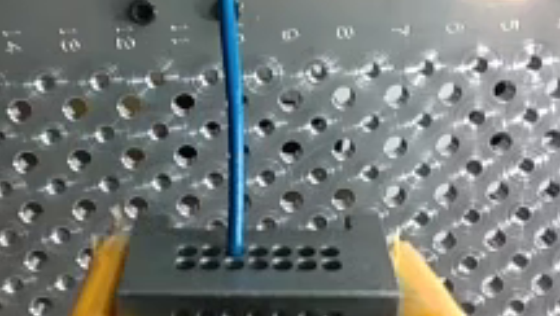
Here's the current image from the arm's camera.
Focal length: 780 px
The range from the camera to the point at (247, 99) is 29 cm.
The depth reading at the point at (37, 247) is 30 cm.
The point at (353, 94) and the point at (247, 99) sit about 4 cm from each other.
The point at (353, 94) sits 29 cm from the camera.
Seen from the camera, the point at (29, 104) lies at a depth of 29 cm.
